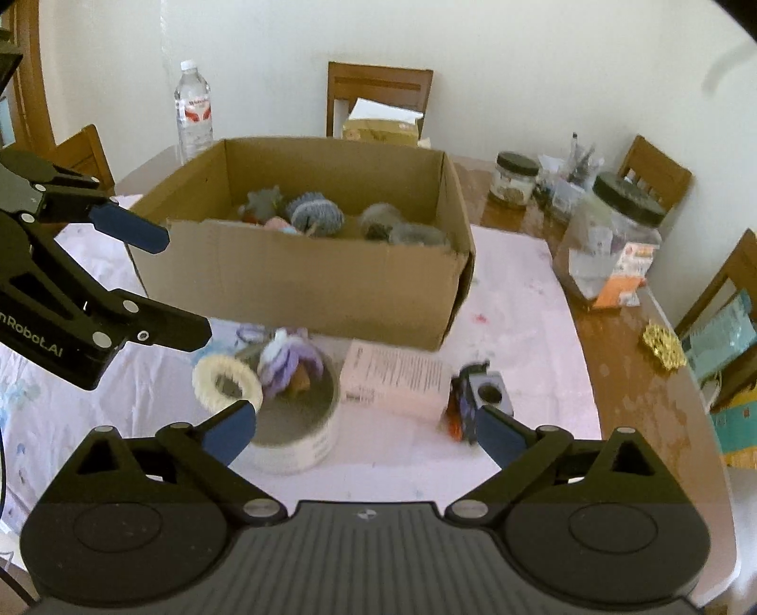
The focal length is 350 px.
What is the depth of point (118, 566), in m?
0.033
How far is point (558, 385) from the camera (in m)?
0.279
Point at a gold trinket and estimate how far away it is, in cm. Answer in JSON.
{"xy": [663, 348], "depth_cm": 30.8}
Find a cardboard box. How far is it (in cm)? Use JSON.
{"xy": [303, 284], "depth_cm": 25.8}
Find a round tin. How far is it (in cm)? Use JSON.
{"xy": [303, 445], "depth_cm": 19.6}
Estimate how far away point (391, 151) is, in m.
0.378
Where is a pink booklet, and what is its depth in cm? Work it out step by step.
Location: (395, 379)
Edge pixels: (388, 411), (402, 349)
Size in pixels = sqrt((402 - 388)^2 + (411 - 349)^2) = 64 px
Real size: about 4.6 cm
Distance = focal length * real size / size in pixels = 350 * 4.6 / 64 = 25.2 cm
